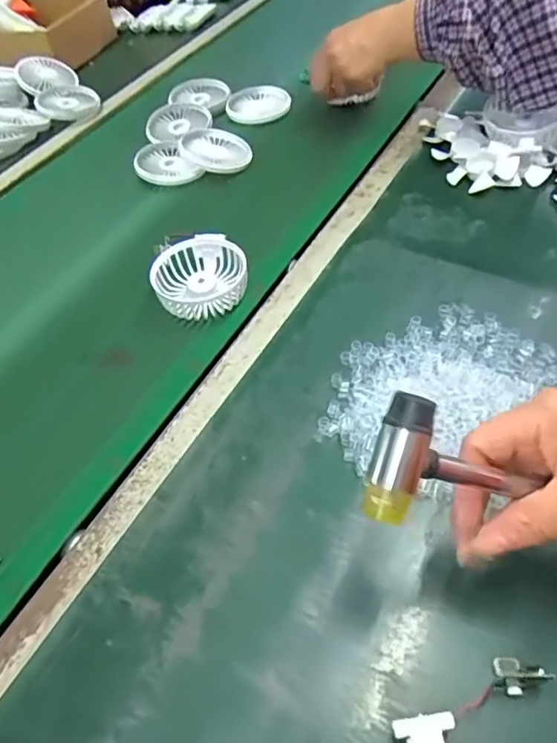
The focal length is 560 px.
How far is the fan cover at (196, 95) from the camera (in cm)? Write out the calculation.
Edge pixels: (172, 89), (226, 104)
Actual size ≈ 8.0 cm
Size in pixels = √((226 − 172)² + (104 − 89)²) = 56 px
Depth = focal length × actual size ÷ size in pixels = 560 × 8.0 ÷ 56 = 80.0 cm
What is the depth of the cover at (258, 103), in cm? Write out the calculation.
Edge pixels: (225, 111), (291, 100)
Actual size ≈ 9.3 cm
Size in pixels = √((291 − 225)² + (111 − 100)²) = 67 px
Depth = focal length × actual size ÷ size in pixels = 560 × 9.3 ÷ 67 = 77.7 cm
